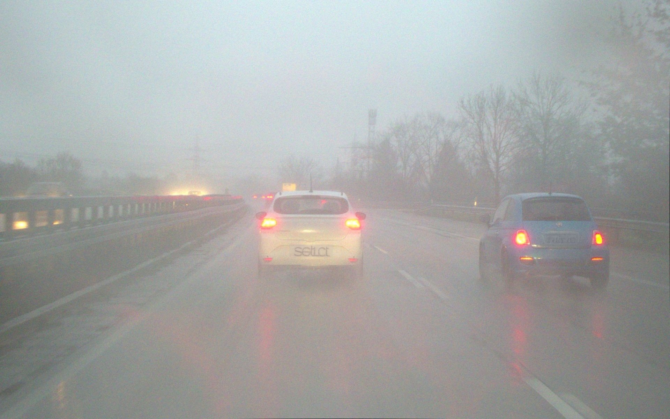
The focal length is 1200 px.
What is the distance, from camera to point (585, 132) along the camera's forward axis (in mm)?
17272

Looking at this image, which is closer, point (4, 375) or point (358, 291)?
point (4, 375)

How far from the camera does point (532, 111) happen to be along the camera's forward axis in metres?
17.5

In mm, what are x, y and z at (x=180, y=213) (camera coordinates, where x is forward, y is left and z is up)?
(36959, 4715, -241)

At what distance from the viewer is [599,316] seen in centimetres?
1726

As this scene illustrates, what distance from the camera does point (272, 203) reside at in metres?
18.1

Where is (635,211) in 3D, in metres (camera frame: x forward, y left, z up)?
(17.38, -4.41, -0.10)

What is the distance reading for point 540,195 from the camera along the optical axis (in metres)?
17.4

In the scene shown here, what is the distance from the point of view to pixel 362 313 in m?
18.1

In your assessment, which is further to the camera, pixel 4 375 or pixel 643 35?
pixel 643 35

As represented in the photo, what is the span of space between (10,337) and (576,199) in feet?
29.9

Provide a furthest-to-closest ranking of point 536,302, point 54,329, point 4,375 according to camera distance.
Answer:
point 536,302
point 54,329
point 4,375

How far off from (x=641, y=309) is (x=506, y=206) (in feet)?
7.96

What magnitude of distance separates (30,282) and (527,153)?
24.1ft

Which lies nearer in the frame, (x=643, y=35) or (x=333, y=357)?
(x=333, y=357)

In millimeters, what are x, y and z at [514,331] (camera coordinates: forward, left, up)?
(17418, -2649, -1823)

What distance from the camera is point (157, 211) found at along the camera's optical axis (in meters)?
31.0

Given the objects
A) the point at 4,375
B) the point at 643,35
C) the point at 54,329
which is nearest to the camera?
the point at 4,375

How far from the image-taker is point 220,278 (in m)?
17.9

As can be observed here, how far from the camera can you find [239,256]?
18222 mm

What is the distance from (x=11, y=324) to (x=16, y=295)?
326 cm

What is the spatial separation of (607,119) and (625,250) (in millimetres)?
1917

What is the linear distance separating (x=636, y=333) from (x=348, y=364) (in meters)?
4.23
